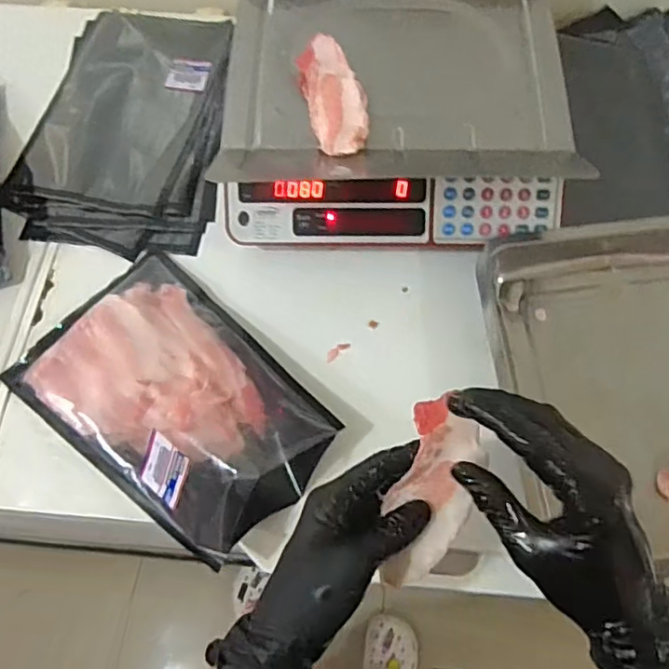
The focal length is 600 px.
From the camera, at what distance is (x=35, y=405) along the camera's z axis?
59.5 centimetres

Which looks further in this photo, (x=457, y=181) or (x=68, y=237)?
(x=68, y=237)

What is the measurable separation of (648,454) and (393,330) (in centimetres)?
27.5

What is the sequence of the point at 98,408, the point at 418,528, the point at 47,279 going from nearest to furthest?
the point at 418,528, the point at 98,408, the point at 47,279

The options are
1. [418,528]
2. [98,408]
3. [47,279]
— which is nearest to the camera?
[418,528]

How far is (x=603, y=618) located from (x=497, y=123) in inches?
17.34

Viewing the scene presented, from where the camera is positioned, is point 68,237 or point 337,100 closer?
point 337,100

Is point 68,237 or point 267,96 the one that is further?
point 68,237

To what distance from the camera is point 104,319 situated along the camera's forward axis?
0.610 metres

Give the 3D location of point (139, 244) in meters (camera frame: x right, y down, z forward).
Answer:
(-0.214, -0.100, 0.673)

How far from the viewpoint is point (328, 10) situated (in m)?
0.646

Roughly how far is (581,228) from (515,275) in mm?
81

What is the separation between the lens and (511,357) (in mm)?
604

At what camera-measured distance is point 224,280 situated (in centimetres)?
64.3

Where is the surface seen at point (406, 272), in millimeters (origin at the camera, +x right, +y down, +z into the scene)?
(78, -67, 638)

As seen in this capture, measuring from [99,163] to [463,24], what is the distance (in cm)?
44.6

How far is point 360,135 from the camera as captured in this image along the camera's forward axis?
1.853 ft

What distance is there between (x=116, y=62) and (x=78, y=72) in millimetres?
49

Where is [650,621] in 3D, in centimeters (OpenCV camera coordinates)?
(17.8, 16.1, 33.8)

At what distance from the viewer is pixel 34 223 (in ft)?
2.244

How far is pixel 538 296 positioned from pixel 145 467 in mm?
421

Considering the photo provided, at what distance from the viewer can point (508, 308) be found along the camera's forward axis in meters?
0.629

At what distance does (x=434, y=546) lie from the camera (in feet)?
1.306
